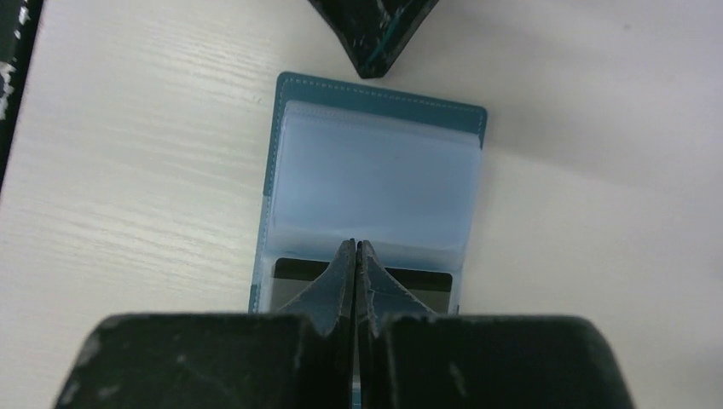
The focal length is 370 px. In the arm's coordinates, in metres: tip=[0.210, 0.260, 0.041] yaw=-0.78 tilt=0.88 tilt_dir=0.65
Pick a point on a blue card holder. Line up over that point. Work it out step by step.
Blue card holder: at (375, 161)
Where the gripper would land: (344, 238)
Error right in the image ≈ 0.013 m
Error up in the image ≈ 0.037 m
Image right, in the arm's axes = (cos(yaw), sin(yaw)) = (cos(-0.78), sin(-0.78)) = (0.711, -0.703)
Image up, in the arm's axes = (-sin(yaw), cos(yaw)) = (0.703, 0.711)
Move = error right × image right + error up × image up = 0.013 × (0.711, -0.703) + 0.037 × (0.703, 0.711) = (0.035, 0.017) m
Goal = tip + move = (0.210, 0.260) + (0.035, 0.017) = (0.245, 0.277) m
Length of the move = √(0.035² + 0.017²) = 0.039 m
Lined up before the move (within 0.02 m)? 0.039 ≥ 0.02, so no
